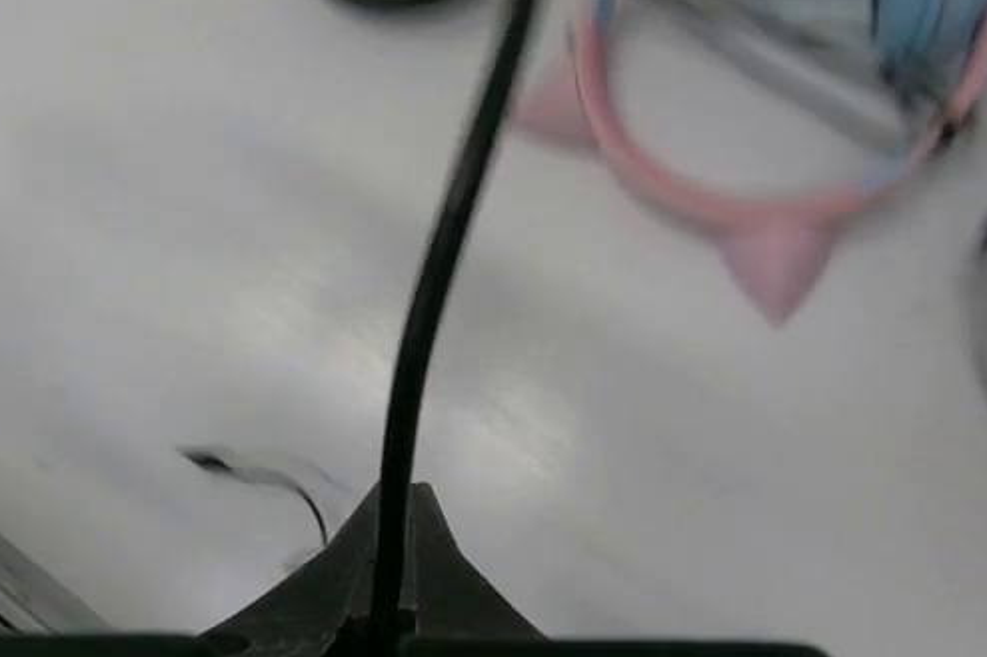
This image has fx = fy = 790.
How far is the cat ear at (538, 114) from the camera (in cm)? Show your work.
Physical span ~ 3.3 cm
Edges: (513, 123), (580, 102)
Apparent span = sqrt((580 - 513)**2 + (123 - 102)**2) = 70 px
Distance from the camera = focal length * physical span / apparent span = 790 * 3.3 / 70 = 37.2 cm
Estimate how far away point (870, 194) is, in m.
0.342
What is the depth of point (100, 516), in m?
0.402
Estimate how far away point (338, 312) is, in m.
0.389
